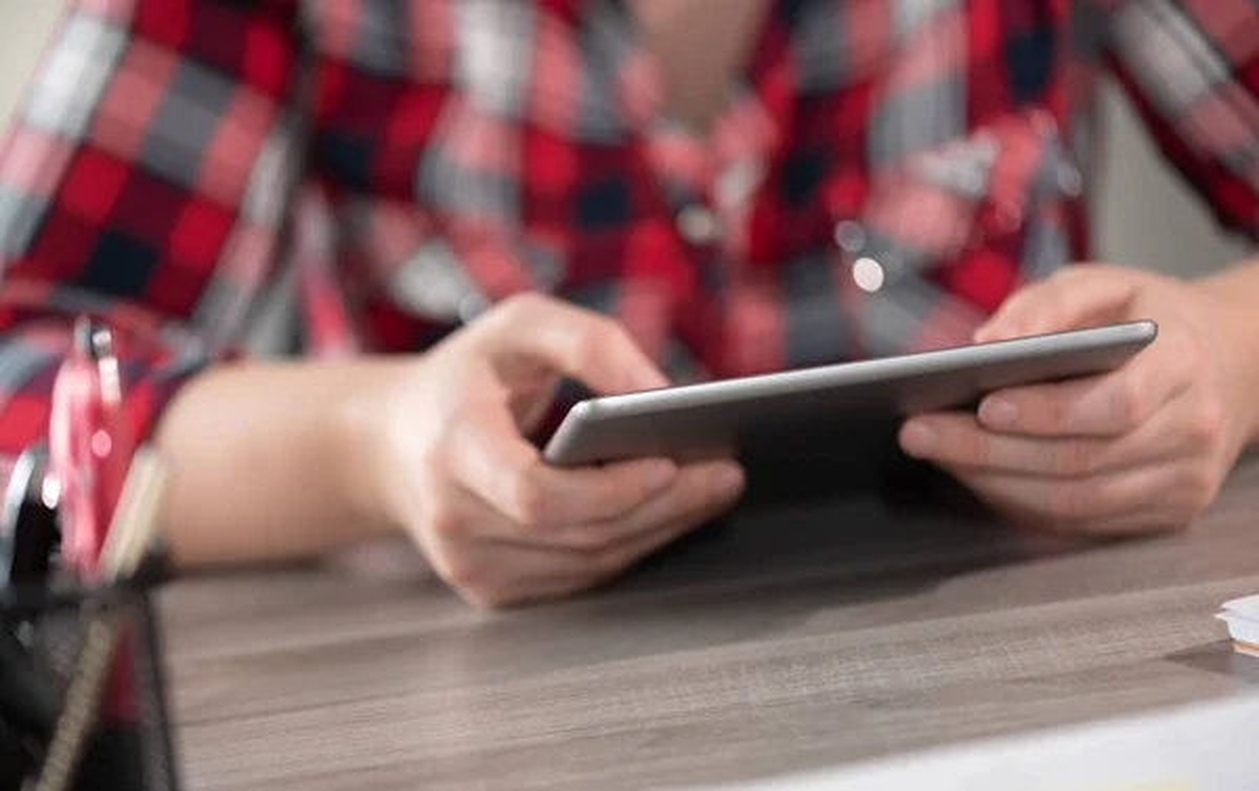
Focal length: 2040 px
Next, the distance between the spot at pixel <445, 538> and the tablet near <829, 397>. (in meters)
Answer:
0.198 meters
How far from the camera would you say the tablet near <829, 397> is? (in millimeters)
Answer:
745 millimeters
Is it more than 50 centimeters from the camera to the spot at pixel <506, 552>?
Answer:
yes
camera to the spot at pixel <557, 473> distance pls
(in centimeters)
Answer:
82.8 centimeters
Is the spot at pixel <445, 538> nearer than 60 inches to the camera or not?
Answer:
yes
